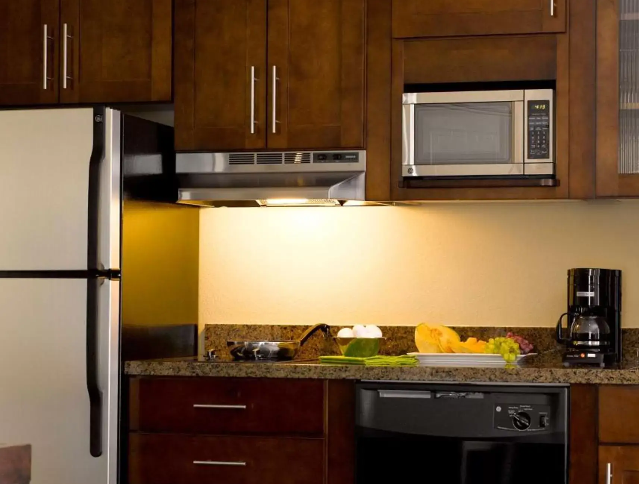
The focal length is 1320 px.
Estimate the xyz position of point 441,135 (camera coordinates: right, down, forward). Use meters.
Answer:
(0.38, -0.33, 4.09)

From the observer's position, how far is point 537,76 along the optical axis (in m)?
4.05

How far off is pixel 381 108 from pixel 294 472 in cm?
116

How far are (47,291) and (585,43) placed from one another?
1787 mm

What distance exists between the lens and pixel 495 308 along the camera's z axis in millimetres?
4373

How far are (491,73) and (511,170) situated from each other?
314 mm

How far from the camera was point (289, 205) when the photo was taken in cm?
450

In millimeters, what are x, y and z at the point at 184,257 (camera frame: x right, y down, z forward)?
(-459, 53, 4493)

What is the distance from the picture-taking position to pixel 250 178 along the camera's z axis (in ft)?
13.9

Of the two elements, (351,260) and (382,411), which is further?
(351,260)

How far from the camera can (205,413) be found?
3.99 meters

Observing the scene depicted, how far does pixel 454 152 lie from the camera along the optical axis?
13.4 feet

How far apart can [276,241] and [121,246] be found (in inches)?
29.2

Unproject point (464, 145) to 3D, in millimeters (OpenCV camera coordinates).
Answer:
(445, -296, 4065)

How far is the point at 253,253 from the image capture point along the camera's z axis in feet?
15.1

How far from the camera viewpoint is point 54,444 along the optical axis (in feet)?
13.0

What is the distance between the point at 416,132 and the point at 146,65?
0.92m

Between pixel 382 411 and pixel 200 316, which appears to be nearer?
pixel 382 411

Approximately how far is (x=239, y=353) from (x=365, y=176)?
0.70 metres

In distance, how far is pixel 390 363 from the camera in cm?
393
